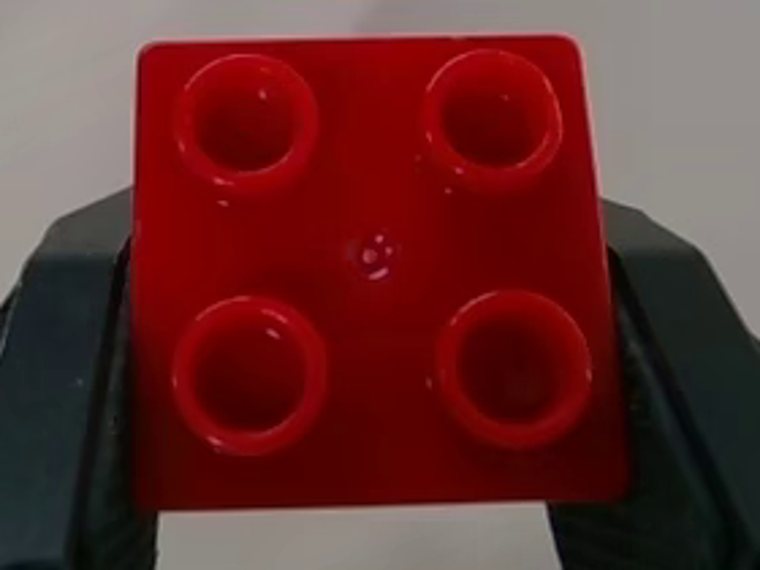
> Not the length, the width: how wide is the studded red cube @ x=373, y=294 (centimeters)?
3.2 centimeters
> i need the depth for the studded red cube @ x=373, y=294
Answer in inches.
2.8 inches
